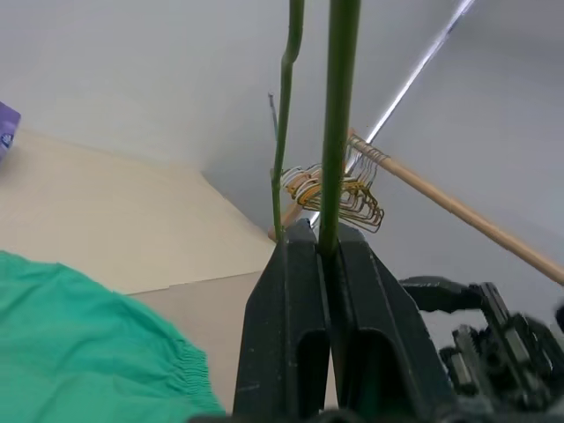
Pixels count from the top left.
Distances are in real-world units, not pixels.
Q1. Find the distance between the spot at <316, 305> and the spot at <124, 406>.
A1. roughly 240 mm

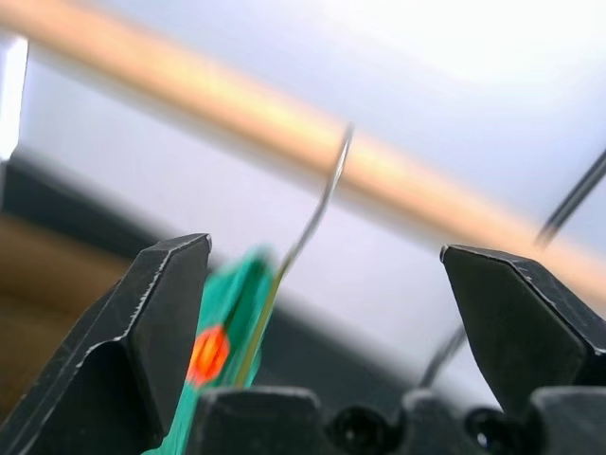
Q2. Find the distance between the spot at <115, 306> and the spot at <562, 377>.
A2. roughly 78 mm

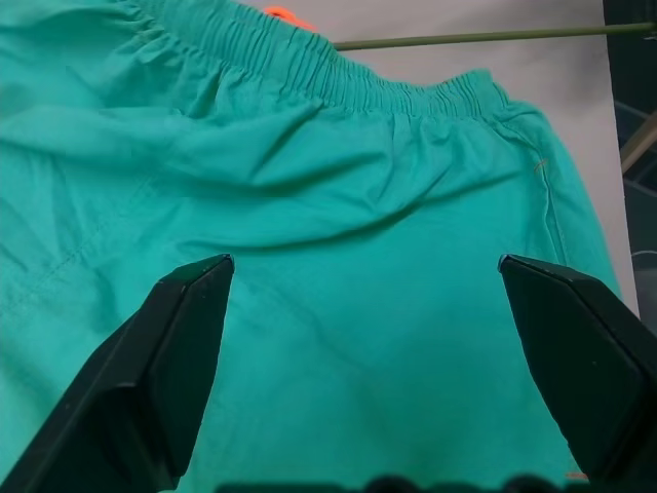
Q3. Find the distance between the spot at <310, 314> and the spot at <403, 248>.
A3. roughly 54 mm

